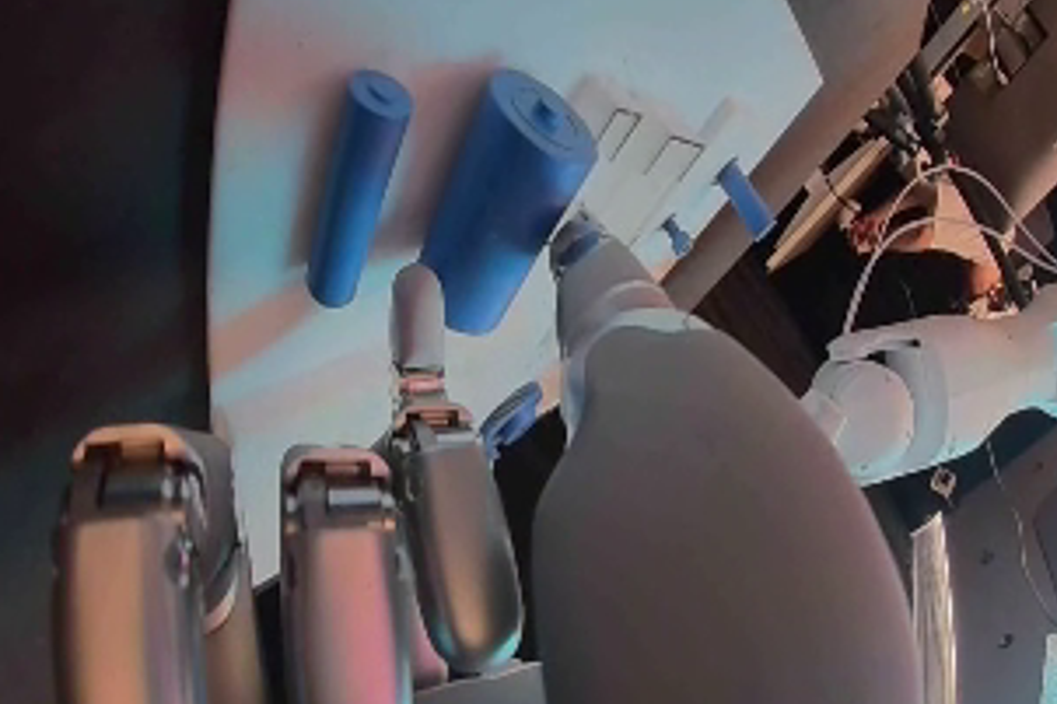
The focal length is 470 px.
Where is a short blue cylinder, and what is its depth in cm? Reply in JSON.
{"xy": [376, 110], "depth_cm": 8.3}
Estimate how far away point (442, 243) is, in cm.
12.7
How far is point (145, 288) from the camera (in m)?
0.092
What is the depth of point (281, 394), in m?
0.159
